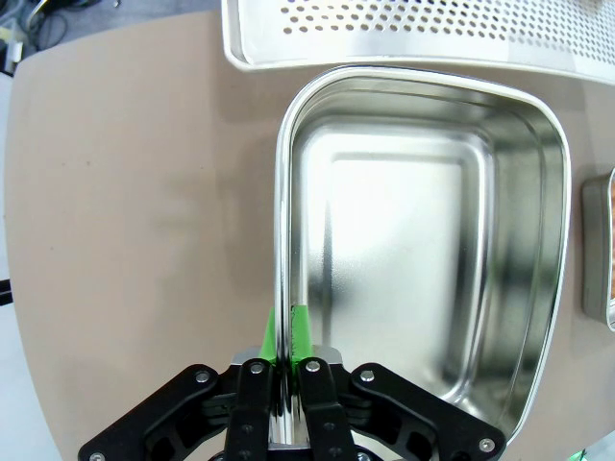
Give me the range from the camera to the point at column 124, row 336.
~30.0 cm
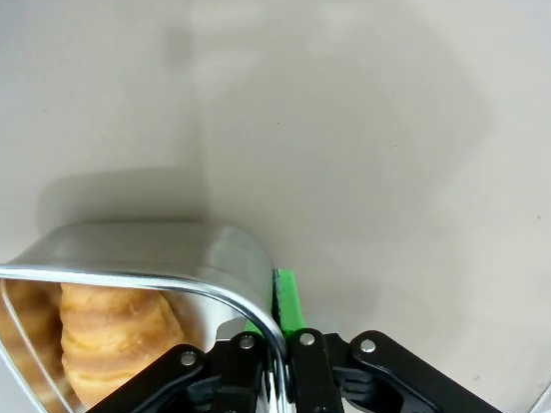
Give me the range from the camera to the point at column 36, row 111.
~13.1 cm
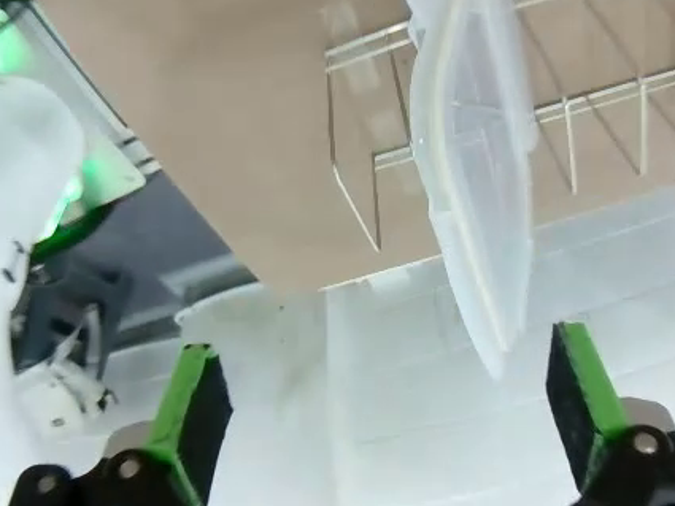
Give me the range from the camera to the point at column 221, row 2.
~30.3 cm
